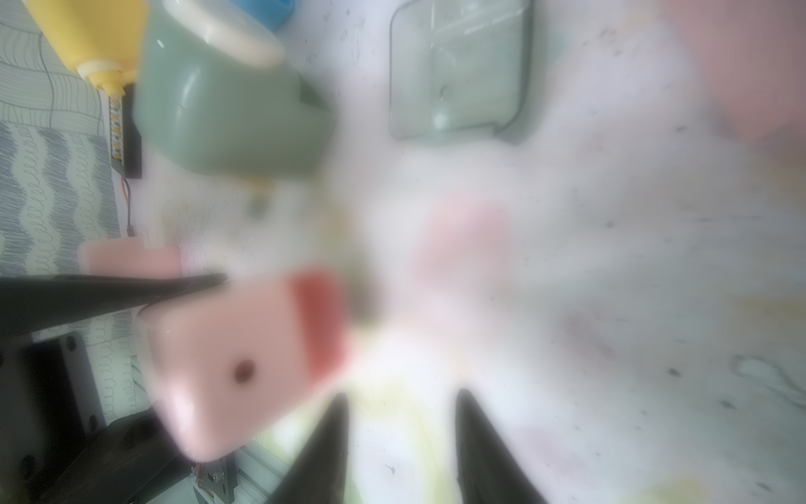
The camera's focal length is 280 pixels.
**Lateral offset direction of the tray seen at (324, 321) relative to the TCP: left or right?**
Left.

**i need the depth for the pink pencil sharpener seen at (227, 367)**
Approximately 0.105 m.

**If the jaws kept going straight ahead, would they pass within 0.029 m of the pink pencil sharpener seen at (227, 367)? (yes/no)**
No.

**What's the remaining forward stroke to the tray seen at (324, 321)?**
Approximately 0.048 m.

